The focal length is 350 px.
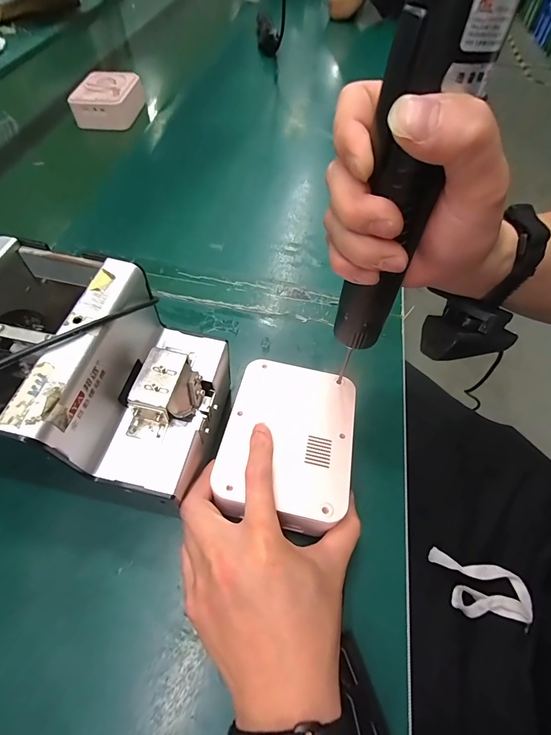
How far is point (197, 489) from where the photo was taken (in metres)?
0.247

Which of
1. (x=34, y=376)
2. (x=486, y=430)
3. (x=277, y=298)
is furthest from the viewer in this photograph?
(x=486, y=430)

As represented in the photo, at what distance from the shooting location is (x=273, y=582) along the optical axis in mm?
195

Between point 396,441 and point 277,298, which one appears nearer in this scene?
point 396,441

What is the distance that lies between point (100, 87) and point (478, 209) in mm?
727

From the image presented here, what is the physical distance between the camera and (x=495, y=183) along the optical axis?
0.147 metres

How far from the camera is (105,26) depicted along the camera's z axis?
42.56 inches

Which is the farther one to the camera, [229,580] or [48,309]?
[48,309]

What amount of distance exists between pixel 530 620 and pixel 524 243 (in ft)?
1.041

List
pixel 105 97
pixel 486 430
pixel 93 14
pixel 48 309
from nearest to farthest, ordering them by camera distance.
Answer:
pixel 48 309
pixel 486 430
pixel 105 97
pixel 93 14

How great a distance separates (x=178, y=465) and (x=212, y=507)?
37 millimetres

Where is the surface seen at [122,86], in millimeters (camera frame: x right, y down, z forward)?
(-272, -501, 624)

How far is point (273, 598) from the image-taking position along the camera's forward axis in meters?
0.192

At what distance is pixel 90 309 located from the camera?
8.09 inches

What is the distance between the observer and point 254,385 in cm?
29.9

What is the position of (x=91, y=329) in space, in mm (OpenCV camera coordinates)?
(-105, -22, 199)

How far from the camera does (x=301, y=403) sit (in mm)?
293

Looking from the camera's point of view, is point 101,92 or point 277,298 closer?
point 277,298

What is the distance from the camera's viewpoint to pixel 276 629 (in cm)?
18.8

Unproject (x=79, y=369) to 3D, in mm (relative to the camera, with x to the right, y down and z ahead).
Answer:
(-106, 1, 189)

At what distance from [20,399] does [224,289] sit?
27.6 cm

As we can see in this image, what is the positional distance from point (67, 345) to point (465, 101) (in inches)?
8.33

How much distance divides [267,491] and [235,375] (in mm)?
159
